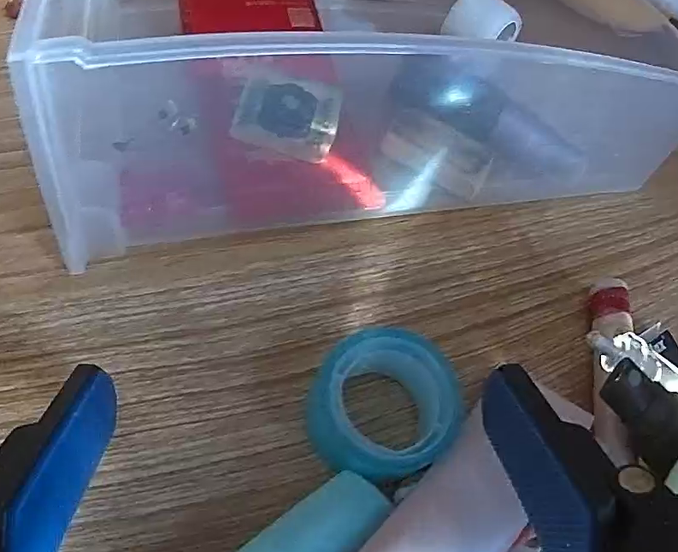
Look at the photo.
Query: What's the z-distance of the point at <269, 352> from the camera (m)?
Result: 0.146 meters
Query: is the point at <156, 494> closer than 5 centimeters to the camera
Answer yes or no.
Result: No
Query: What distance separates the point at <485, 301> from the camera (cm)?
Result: 17.3 centimeters
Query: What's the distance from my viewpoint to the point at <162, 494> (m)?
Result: 0.117 meters
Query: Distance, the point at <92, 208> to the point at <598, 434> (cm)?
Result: 16.2 centimeters
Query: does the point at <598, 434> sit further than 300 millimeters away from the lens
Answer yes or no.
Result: No
